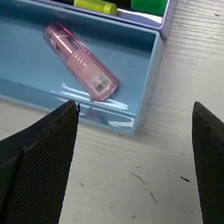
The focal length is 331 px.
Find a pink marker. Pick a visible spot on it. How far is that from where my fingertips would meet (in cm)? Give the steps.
Where the fingertips would meet: at (133, 109), depth ≈ 14.9 cm
Pink marker: at (80, 61), depth ≈ 28.9 cm
Forward = object depth - fingertip depth = 28.9 - 14.9 = 14.0 cm
Right of the fingertips ≈ -5.2 cm
Down from the fingertips ≈ -2.6 cm
Distance = sqrt(forward^2 + right^2 + down^2) = sqrt(14.0^2 + (-5.2)^2 + (-2.6)^2) = 15.2 cm
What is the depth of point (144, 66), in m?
0.294
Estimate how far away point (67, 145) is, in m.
0.130
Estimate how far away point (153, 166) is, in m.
0.295
